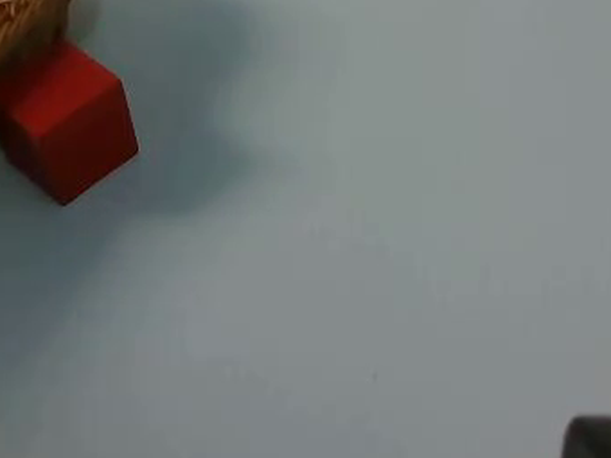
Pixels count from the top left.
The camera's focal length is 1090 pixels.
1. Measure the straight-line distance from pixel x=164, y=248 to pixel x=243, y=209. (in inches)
Close to 1.6 in.
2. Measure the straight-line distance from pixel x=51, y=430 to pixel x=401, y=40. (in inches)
Close to 10.8 in.
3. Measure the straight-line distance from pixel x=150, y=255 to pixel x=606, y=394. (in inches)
Close to 7.9 in.
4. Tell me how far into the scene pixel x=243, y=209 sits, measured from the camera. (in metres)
The camera is 0.507 m from pixel x=243, y=209.
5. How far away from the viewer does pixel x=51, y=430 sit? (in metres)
Looks like 0.437 m.
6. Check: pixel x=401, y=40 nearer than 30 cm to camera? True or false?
False
